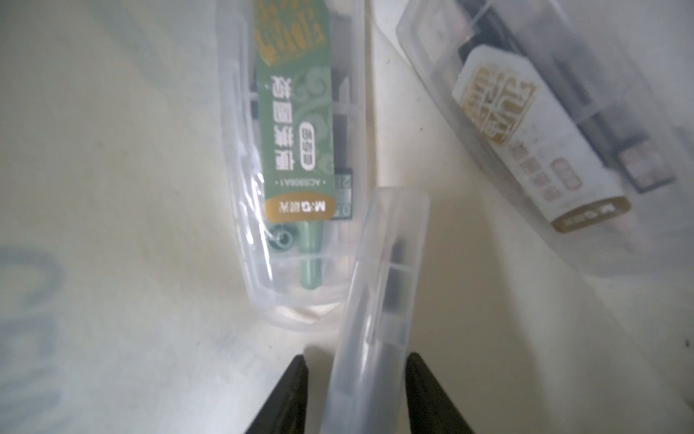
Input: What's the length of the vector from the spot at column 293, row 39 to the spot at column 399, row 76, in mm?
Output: The spot at column 293, row 39 and the spot at column 399, row 76 sit about 48 mm from each other.
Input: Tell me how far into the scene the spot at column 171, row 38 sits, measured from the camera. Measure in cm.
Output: The distance between the lens and the spot at column 171, row 38 is 8.6 cm.
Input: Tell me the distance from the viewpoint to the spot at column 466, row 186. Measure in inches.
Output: Measured from the camera, the spot at column 466, row 186 is 4.5 in away.
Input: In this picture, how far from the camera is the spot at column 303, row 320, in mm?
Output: Seen from the camera, the spot at column 303, row 320 lies at a depth of 99 mm.
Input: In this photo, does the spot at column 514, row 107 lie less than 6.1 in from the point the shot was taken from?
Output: yes
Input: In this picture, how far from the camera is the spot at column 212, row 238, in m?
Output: The spot at column 212, row 238 is at a depth of 0.089 m.
